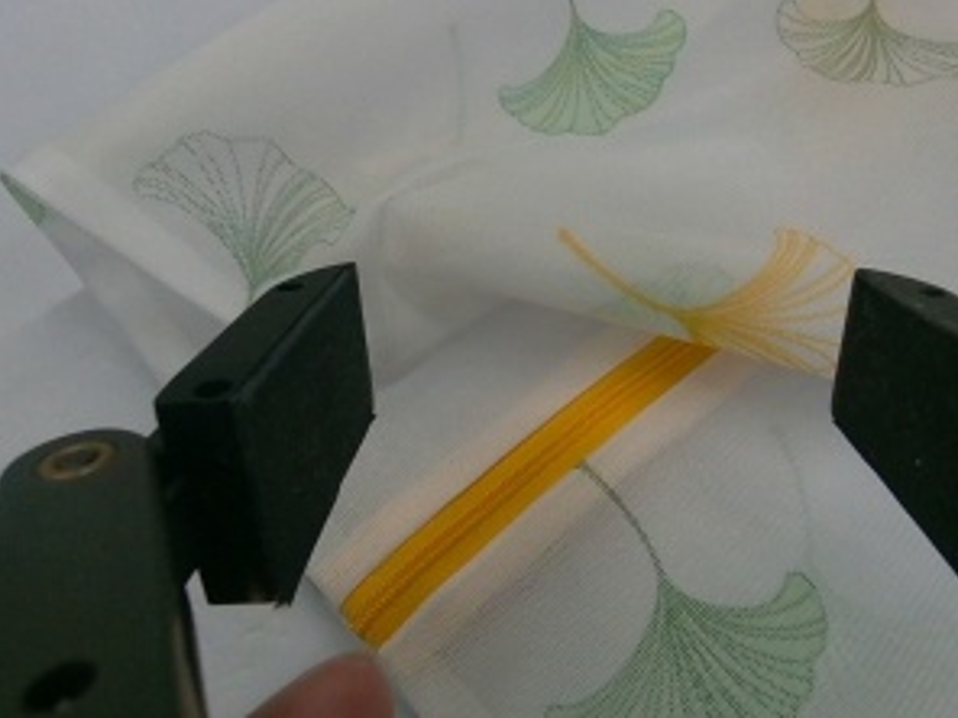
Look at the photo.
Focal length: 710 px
[request] Could you estimate how far the yellow zipper at pixel (445,544) is from the camera, in cm?
[reply] 14.1 centimetres
[request] How wide is the yellow zipper at pixel (445,544) from the gripper's point of view, in cm?
[reply] 1.1 centimetres
[request] What's your best estimate of how long the yellow zipper at pixel (445,544) is, in cm?
[reply] 9.2 centimetres
